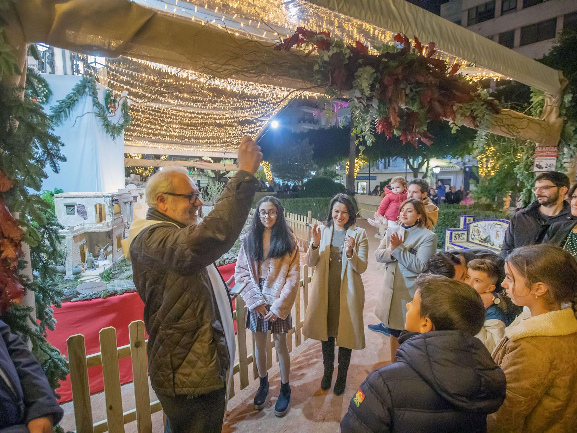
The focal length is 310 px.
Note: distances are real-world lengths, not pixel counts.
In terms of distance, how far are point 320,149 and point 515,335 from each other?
67.4 ft

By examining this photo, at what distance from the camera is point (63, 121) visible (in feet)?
15.2

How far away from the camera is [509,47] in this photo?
943 inches

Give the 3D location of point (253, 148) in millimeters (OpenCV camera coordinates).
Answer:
(-176, -338, 1548)

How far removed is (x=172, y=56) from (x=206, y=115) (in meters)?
3.84

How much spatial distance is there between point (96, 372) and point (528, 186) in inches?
242

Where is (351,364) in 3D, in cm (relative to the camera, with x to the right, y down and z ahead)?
(68, 161, 342)

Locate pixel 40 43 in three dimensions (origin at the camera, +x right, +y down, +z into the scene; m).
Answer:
(-1.28, -0.89, 1.57)

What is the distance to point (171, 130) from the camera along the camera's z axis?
6.29 m

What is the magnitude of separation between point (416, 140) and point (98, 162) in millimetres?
4761

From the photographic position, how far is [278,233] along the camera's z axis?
111 inches

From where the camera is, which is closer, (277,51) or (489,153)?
(277,51)

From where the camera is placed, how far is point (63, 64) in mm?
5088

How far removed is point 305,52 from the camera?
2.16m

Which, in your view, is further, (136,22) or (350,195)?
(350,195)

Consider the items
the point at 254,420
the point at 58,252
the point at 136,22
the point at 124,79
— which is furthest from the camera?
the point at 124,79

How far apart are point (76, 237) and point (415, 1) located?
1965 centimetres

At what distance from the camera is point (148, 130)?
6.25 meters

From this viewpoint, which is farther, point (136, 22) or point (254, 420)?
point (254, 420)

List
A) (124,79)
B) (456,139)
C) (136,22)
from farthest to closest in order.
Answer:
(456,139)
(124,79)
(136,22)

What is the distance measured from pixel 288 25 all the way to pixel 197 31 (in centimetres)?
135

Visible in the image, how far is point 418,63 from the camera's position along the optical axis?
2.27 meters

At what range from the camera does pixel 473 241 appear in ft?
21.6
